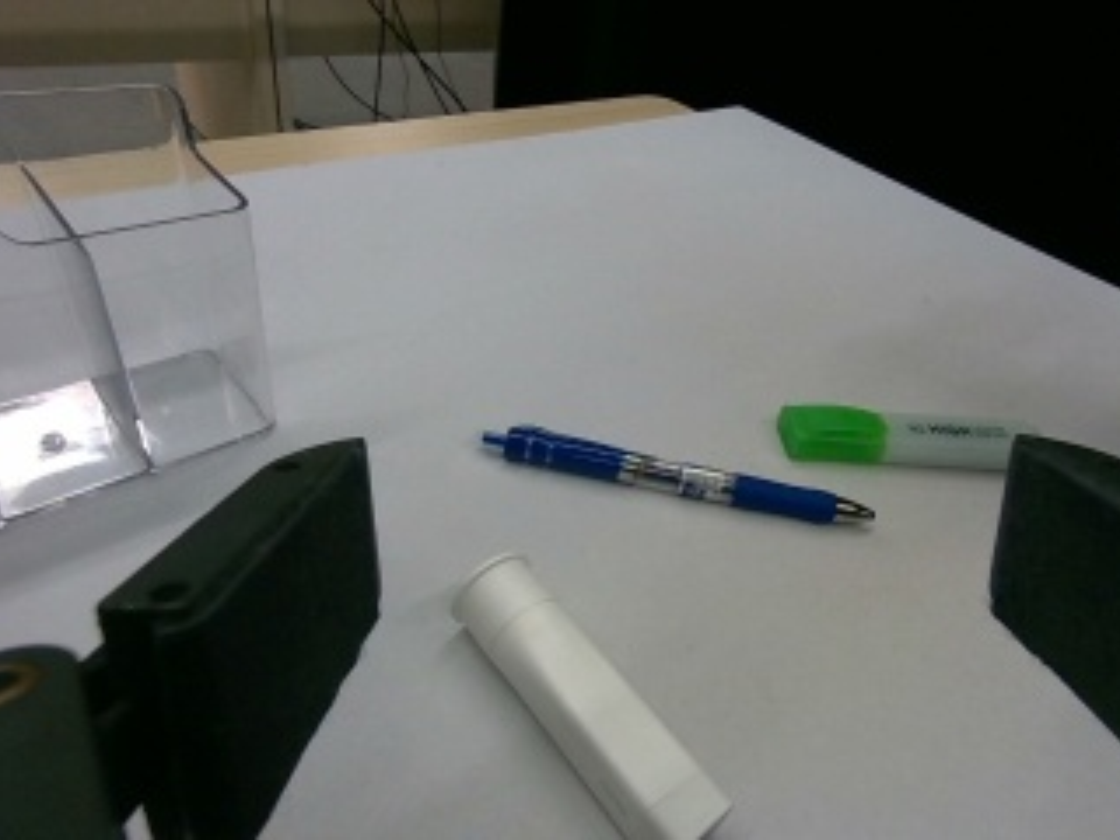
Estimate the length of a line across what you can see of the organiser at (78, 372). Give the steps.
True span ≈ 12.1 cm
Opposite edges: (58, 92), (80, 491)
Span in pixels = √((80 - 58)² + (491 - 92)²) = 400 px
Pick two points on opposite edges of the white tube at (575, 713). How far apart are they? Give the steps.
True span ≈ 2.3 cm
Opposite edges: (549, 736), (621, 675)
Span in pixels = √((621 - 549)² + (736 - 675)²) = 94 px
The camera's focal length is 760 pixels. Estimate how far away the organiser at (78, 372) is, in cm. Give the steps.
Depth = focal length × true span / span in pixels = 760 × 12.1 / 400 = 23.0 cm
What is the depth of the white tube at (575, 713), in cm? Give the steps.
Depth = focal length × true span / span in pixels = 760 × 2.3 / 94 = 18.6 cm
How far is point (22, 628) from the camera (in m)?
0.198
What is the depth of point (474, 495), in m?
0.263
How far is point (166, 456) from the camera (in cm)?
24.7
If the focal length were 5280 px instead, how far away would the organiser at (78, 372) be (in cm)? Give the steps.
Depth = focal length × true span / span in pixels = 5280 × 12.1 / 400 = 159.7 cm
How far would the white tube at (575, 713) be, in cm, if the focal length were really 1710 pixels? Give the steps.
Depth = focal length × true span / span in pixels = 1710 × 2.3 / 94 = 41.8 cm
